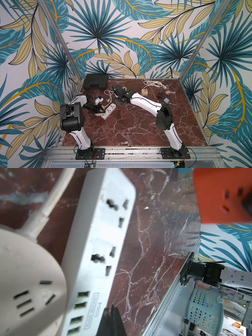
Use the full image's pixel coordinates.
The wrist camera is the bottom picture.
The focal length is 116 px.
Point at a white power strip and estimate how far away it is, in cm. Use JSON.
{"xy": [103, 243], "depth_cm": 11.0}
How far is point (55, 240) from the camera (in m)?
0.107
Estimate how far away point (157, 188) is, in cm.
23.0
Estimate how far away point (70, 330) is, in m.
0.104
